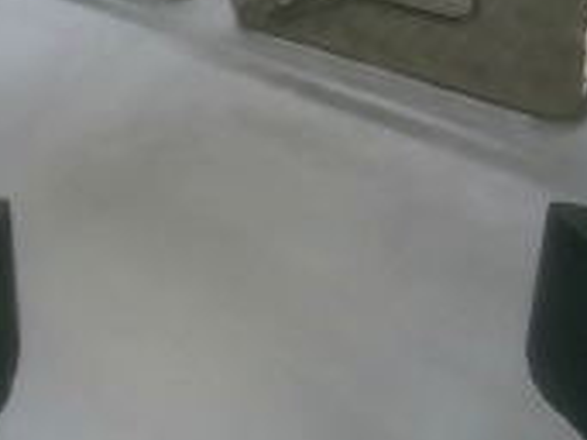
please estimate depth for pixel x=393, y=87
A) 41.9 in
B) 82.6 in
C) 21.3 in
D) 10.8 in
D
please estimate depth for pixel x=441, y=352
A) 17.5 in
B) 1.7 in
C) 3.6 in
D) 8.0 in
D
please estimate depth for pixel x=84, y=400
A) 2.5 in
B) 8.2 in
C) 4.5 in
B
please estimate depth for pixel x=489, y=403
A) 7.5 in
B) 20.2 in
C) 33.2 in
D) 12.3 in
A
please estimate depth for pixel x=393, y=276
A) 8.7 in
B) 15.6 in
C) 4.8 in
A
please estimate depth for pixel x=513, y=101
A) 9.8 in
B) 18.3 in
A
